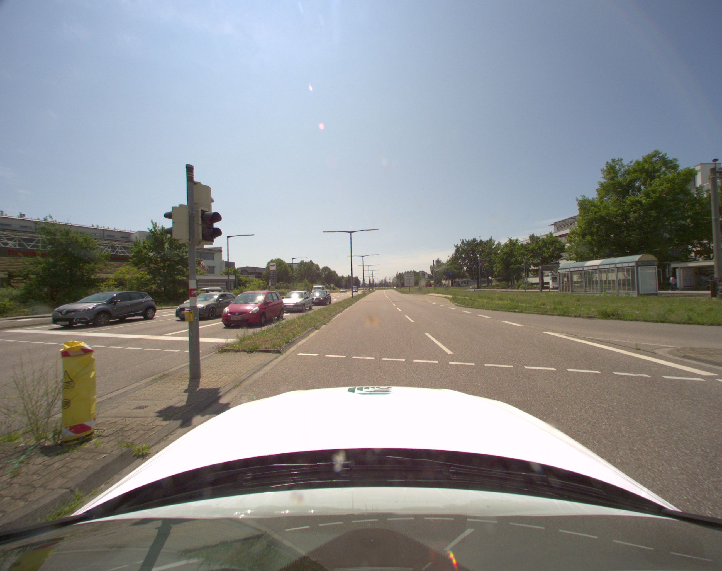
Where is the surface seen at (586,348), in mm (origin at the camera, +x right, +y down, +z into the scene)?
(5348, 1534, 6554)

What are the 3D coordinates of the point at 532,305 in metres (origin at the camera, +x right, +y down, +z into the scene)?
(10.02, 1.26, 16.29)

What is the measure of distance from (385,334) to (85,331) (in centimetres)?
1206

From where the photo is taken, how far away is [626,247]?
33584 millimetres

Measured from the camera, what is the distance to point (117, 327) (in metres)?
11.7

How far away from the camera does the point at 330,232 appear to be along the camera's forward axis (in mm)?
35425

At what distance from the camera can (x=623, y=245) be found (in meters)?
32.6

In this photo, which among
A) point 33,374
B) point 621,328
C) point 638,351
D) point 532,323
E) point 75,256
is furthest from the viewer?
point 75,256

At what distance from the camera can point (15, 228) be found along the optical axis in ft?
179

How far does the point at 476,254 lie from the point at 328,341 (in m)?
71.0

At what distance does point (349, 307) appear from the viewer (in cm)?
2165

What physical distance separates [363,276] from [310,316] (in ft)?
161

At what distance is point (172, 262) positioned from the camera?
104 ft

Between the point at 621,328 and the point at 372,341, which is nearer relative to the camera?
the point at 372,341

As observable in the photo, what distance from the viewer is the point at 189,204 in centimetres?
482

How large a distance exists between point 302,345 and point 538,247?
51.3 metres

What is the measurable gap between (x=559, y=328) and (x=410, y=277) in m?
58.0

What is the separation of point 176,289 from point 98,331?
31.3 feet

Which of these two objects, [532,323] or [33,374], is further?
[532,323]

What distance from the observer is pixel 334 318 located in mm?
14175

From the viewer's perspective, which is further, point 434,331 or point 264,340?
point 434,331

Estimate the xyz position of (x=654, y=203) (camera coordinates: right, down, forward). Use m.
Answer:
(30.21, -8.27, 28.34)

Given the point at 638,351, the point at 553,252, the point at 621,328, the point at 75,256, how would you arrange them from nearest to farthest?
the point at 638,351
the point at 621,328
the point at 75,256
the point at 553,252
